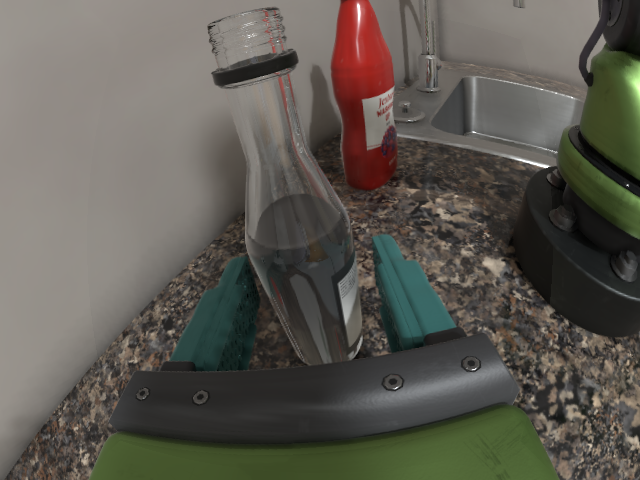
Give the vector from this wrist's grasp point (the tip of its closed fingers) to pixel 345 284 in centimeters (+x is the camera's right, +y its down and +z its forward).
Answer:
(1.5, 0.4, -2.7)

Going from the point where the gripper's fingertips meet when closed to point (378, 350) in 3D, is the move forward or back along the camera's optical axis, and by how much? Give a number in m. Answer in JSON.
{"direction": "forward", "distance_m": 0.026}

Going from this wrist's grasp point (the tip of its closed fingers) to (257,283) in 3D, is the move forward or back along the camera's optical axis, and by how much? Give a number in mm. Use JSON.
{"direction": "forward", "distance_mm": 84}

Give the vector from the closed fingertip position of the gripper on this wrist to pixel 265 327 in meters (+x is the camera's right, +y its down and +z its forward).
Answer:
(-0.036, 0.047, 0.052)

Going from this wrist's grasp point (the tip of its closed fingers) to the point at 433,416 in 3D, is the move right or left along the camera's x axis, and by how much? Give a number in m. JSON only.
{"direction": "right", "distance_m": 0.025}

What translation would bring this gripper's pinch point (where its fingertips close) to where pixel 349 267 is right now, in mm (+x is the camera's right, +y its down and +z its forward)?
(16, -4, -29)

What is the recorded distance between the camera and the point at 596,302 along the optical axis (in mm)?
132

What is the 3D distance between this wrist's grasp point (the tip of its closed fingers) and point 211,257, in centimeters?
15.4

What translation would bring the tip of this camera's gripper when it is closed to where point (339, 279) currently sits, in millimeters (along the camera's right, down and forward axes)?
(12, 1, -32)

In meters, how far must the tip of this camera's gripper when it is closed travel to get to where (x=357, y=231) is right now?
0.120

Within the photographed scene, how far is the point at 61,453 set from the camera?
0.126 meters

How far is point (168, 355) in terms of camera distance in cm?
19.5

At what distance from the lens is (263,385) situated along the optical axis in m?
0.060

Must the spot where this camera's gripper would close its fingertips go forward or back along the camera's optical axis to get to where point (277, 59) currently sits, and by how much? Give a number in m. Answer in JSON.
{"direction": "back", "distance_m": 0.083}

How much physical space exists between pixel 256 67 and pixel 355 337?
14.2 centimetres

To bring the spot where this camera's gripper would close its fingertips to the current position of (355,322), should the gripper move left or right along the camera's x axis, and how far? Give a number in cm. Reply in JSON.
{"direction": "right", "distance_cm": 2.2}

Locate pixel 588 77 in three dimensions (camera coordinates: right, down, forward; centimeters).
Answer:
(17.5, -10.6, 11.5)

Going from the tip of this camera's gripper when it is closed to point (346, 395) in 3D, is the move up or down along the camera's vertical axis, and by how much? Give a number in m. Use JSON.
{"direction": "down", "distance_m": 0.016}
